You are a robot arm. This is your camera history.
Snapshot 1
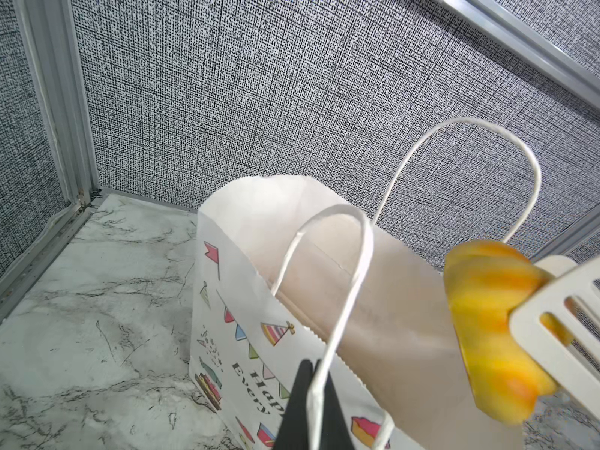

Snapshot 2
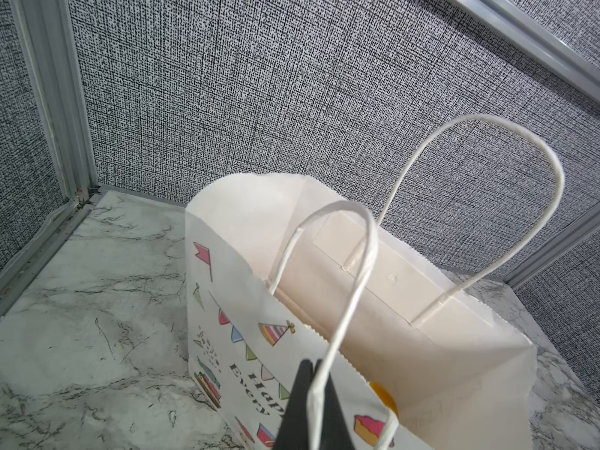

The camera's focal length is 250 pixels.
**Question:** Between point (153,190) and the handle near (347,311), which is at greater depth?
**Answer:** point (153,190)

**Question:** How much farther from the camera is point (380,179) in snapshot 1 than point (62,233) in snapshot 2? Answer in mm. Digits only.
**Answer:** 152

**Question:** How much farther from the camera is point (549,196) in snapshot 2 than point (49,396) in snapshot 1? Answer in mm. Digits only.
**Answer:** 372

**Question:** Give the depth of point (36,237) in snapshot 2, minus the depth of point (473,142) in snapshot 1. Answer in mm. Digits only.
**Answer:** -125

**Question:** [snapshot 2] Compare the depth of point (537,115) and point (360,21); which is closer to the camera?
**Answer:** point (360,21)

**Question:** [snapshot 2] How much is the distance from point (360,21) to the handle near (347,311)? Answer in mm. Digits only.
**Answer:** 423

